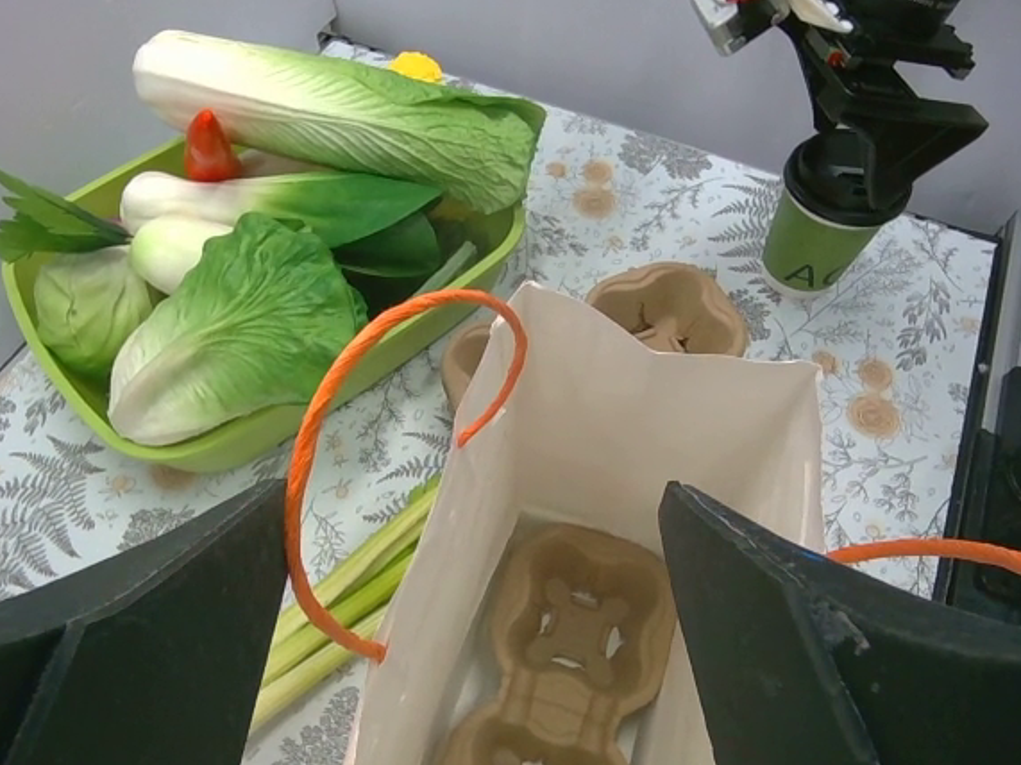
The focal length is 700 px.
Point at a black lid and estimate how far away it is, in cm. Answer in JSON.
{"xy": [826, 167], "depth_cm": 50.4}
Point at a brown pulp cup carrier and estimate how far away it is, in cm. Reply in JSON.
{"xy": [583, 617], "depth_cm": 44.9}
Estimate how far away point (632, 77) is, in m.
0.701
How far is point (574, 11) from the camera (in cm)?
67.5
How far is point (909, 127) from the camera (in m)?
0.402
